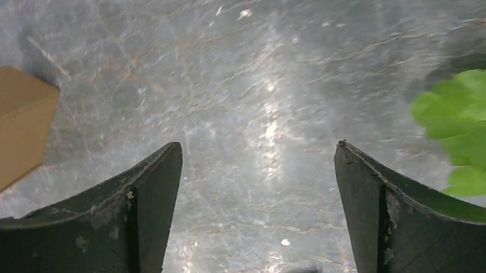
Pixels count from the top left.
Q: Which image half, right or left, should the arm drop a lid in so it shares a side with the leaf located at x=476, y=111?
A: right
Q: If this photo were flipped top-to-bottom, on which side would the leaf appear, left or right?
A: right
